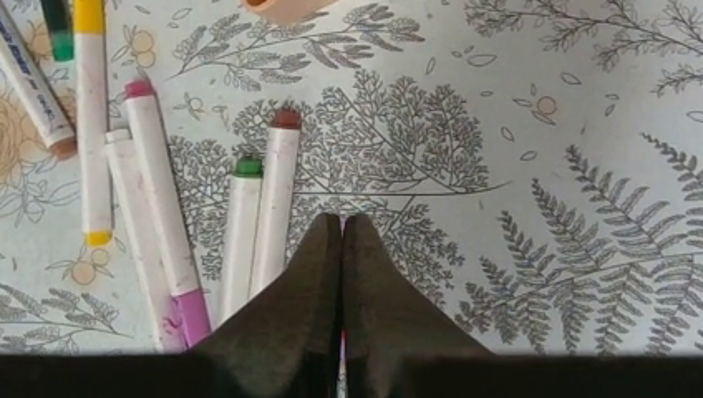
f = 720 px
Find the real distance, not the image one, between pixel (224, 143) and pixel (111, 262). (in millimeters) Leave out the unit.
75
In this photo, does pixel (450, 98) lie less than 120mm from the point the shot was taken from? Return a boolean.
False
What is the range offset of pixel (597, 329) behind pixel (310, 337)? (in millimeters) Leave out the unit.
212
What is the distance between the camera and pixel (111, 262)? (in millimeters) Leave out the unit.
323
